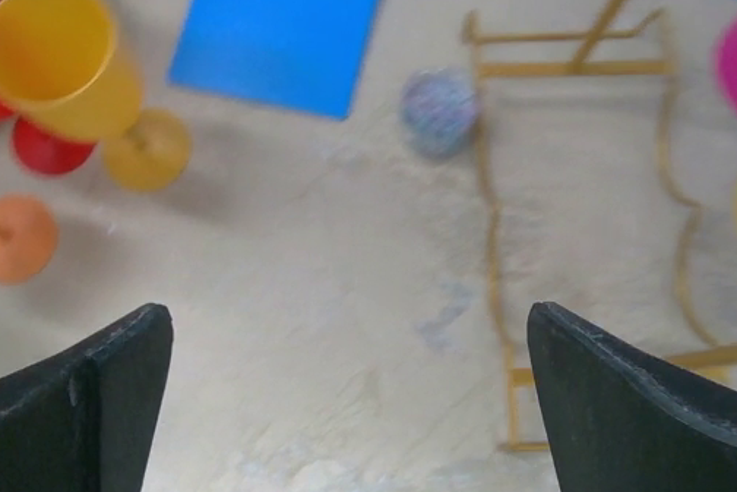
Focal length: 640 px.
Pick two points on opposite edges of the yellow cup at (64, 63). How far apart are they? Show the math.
Physical size ~ 8.2 cm
Opposite edges: (29, 118), (103, 2)
Apparent size = sqrt((103 - 29)**2 + (118 - 2)**2) = 138 px
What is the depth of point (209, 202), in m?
0.517
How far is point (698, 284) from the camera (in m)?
0.493
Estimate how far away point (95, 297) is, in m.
0.501
